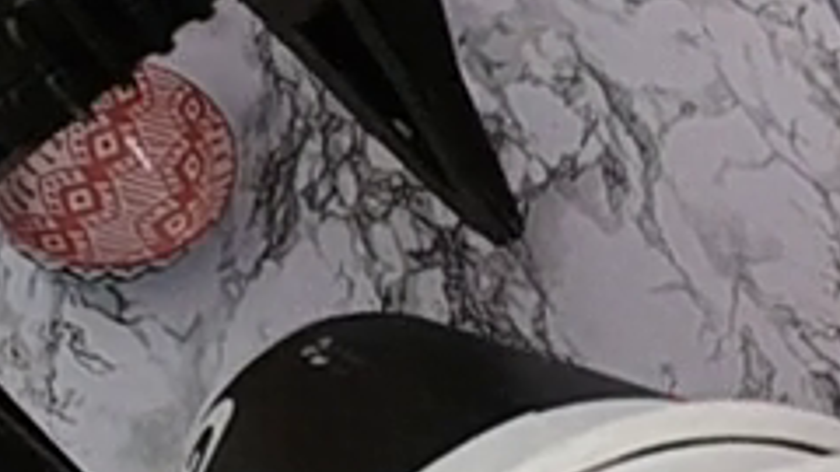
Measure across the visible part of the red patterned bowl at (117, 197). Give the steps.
Actual size ≈ 10.7 cm
Edge pixels: (37, 261), (219, 113)
Size in pixels = √((219 - 37)² + (261 - 113)²) = 235 px
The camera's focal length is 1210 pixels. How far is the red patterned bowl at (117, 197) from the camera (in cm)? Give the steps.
Distance from the camera = focal length × actual size / size in pixels = 1210 × 10.7 / 235 = 55.1 cm
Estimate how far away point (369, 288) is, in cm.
57.1
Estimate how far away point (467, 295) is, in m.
0.577
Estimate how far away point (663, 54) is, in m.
0.682
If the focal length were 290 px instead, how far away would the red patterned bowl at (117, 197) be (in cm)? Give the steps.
Distance from the camera = focal length × actual size / size in pixels = 290 × 10.7 / 235 = 13.2 cm
